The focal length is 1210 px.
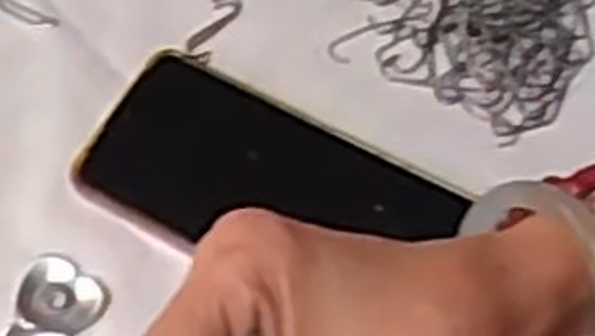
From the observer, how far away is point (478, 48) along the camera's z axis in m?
0.537

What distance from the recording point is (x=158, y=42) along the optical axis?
53.8 cm

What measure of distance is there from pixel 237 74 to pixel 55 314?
13.2 centimetres

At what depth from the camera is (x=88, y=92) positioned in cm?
52.9

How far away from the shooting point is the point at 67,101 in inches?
20.78

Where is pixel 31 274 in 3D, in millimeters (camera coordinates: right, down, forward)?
(-109, 43, 488)

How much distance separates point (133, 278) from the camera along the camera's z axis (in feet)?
1.621

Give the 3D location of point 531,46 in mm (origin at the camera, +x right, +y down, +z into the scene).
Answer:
(102, -53, 539)

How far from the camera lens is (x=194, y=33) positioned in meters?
0.543

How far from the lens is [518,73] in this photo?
534 millimetres

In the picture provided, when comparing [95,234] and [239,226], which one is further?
[95,234]

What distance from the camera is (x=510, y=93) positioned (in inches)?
20.87

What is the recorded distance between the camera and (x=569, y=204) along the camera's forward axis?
343mm

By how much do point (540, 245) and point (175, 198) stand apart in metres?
0.214

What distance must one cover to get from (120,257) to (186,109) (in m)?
0.071

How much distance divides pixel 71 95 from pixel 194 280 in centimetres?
26.5

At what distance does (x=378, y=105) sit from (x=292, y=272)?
0.248 metres

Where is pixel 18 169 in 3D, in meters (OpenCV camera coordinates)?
(-0.120, 0.001, 0.513)

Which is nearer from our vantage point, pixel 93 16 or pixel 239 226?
pixel 239 226

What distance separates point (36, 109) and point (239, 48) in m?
0.094
